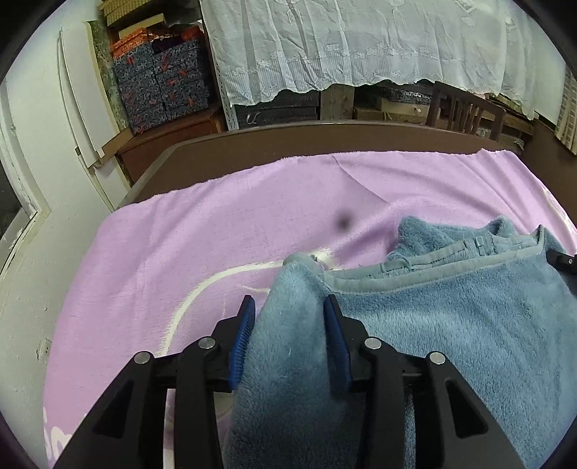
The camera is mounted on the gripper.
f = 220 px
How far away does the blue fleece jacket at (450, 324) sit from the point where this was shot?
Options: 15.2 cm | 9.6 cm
9.6 cm
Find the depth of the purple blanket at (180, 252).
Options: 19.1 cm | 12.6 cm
19.1 cm
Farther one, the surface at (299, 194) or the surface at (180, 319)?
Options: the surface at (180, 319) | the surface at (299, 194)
the surface at (299, 194)
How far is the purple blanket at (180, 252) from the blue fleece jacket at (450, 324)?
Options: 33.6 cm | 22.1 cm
22.1 cm
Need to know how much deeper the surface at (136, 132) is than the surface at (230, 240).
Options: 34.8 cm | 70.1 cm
70.1 cm
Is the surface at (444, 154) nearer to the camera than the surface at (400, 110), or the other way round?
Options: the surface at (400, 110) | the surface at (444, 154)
the surface at (444, 154)
